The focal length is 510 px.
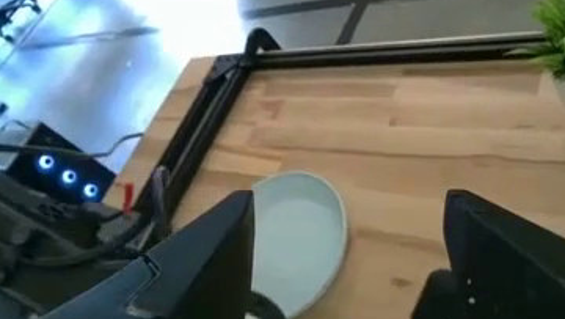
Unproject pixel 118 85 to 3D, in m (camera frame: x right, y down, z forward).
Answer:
(-0.949, -0.434, 3.005)

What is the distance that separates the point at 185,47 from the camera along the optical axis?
9.295ft

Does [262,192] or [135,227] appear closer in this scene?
[262,192]

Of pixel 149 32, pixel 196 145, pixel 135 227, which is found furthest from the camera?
pixel 149 32

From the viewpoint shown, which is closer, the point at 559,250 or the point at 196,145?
the point at 559,250

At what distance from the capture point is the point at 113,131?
2.74 m

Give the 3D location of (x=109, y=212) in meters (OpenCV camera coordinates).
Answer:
(-0.240, 0.073, 0.730)

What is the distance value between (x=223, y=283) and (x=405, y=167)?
0.51 meters

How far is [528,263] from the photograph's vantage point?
74mm

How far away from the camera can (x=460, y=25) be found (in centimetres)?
181.8

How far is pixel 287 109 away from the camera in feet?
2.40

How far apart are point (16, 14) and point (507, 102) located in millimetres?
4438

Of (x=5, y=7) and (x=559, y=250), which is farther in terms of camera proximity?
(x=5, y=7)

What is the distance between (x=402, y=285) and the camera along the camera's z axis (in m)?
0.49

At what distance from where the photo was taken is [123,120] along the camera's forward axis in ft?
9.00

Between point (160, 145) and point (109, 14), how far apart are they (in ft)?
10.53

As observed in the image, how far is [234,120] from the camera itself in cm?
78.9

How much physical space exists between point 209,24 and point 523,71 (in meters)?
2.48

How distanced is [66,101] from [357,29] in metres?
2.02

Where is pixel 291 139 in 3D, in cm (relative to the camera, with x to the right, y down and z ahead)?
(1.3, -2.9, 69.4)

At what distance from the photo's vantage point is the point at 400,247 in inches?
20.32

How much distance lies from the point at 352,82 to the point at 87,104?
106.07 inches

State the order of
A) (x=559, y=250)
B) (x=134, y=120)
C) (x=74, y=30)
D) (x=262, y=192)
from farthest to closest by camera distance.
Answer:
(x=74, y=30) → (x=134, y=120) → (x=262, y=192) → (x=559, y=250)
